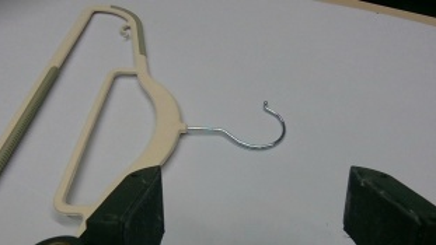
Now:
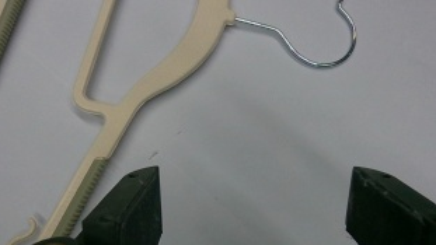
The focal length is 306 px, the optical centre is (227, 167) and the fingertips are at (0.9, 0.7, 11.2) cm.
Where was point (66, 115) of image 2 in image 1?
[46, 223]
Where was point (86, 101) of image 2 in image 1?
[65, 206]
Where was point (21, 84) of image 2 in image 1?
[7, 205]
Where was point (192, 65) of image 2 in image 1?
[156, 164]
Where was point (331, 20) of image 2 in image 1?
[262, 118]
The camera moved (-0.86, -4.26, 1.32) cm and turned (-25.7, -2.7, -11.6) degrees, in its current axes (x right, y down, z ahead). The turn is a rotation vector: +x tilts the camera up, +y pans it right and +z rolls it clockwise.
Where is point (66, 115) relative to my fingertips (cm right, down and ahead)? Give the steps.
In image 1: (46, 223)
Lens distortion: small
With the camera's turn undone = (46, 223) rotated by (25.7, 2.7, 11.6) degrees = (64, 47)
Shift in y = 47 - 115 = -68 px
Pixels from centre = 47 - 167 = -120 px
Depth = (focal length * move down - pixels from centre * move ahead) / shift = (306 * (-4.26) - (-120) * 1.32) / (-68) = (-1303.56 - (-158.4)) / (-68) = -1145.16 / (-68) = 16.8 cm
Right of the camera = (x - centre x) * depth / focal length = (66 - 227) * 16.8 / 306 = -8.8 cm
Down from the camera = (y - centre y) * depth / focal length = (115 - 167) * 16.8 / 306 = -2.9 cm
From the fingertips = (right, down, depth) - fingertips = (-8.8, -2.9, 16.8) - (0.9, 0.7, 11.2) = (-9.7, -3.6, 5.6) cm
Between the fingers? no
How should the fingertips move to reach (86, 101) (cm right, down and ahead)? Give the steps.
In image 1: (65, 206)
Lens distortion: small
With the camera's turn undone = (65, 206) rotated by (25.7, 2.7, 11.6) degrees = (82, 32)
Shift in y = 32 - 101 = -69 px
Pixels from centre = 32 - 167 = -135 px
Depth = (focal length * move down - pixels from centre * move ahead) / shift = (306 * (-4.26) - (-135) * 1.32) / (-69) = (-1303.56 - (-178.2)) / (-69) = -1125.36 / (-69) = 16.3 cm
Right of the camera = (x - centre x) * depth / focal length = (86 - 227) * 16.3 / 306 = -7.5 cm
Down from the camera = (y - centre y) * depth / focal length = (101 - 167) * 16.3 / 306 = -3.5 cm
From the fingertips = (right, down, depth) - fingertips = (-7.5, -3.5, 16.3) - (0.9, 0.7, 11.2) = (-8.4, -4.2, 5.1) cm
Between the fingers? no
